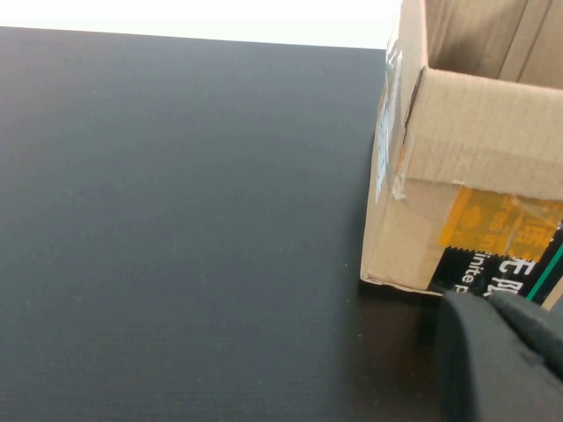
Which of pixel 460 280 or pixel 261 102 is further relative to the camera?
pixel 261 102

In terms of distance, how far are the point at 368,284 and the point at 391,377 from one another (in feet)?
0.205

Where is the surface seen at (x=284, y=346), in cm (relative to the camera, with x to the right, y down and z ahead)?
(0.3, 6.5, 28.0)

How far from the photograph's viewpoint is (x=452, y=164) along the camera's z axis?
23.5 cm

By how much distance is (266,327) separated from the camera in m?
0.288

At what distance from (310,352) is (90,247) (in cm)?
14.9

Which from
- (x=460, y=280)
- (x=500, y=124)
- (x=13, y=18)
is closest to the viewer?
(x=500, y=124)

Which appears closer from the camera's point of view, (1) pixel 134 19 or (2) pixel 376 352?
(2) pixel 376 352

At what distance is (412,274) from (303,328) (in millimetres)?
68

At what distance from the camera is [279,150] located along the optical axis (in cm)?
41.7

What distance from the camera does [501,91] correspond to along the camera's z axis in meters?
0.209

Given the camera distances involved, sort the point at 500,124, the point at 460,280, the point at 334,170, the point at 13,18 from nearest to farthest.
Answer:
the point at 500,124 → the point at 460,280 → the point at 334,170 → the point at 13,18

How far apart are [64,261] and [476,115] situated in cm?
23.7

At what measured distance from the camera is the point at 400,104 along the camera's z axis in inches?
9.42

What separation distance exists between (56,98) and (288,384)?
1.077 ft

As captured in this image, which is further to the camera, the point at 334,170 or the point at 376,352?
the point at 334,170

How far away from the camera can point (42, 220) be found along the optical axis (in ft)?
1.119

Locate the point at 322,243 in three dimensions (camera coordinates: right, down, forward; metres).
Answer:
(0.028, 0.013, 0.340)

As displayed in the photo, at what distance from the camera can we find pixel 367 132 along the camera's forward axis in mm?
445

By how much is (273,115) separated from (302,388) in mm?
261

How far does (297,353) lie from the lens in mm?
277

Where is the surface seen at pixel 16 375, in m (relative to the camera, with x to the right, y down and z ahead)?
(-0.126, 0.073, 0.258)

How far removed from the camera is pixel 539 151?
22.7 cm
